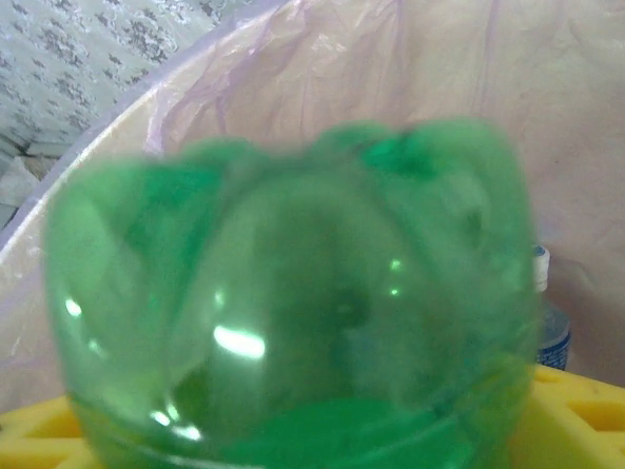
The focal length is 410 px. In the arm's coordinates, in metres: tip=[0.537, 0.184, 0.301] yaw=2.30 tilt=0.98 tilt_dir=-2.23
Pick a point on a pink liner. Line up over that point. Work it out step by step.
Pink liner: pixel (527, 97)
Spot straight below the gripper: (343, 379)
Gap right in the image ~ 0.065 m
Gap up in the image ~ 0.098 m
Image right, in the arm's axes = (cos(yaw), sin(yaw)) = (cos(2.30), sin(2.30)) = (-0.666, 0.746)
Image up, in the arm's axes = (-sin(yaw), cos(yaw)) = (-0.746, -0.666)
Move = gap right * image right + gap up * image up = 0.065 * (-0.666, 0.746) + 0.098 * (-0.746, -0.666) = (-0.116, -0.017) m
New position = tip + move = (0.537, 0.184) + (-0.116, -0.017) = (0.421, 0.167) m
Length of the move = sqrt((-0.116)**2 + (-0.017)**2) = 0.117 m
Lined up to begin with (within 0.02 m)? 0.117 >= 0.02, so no
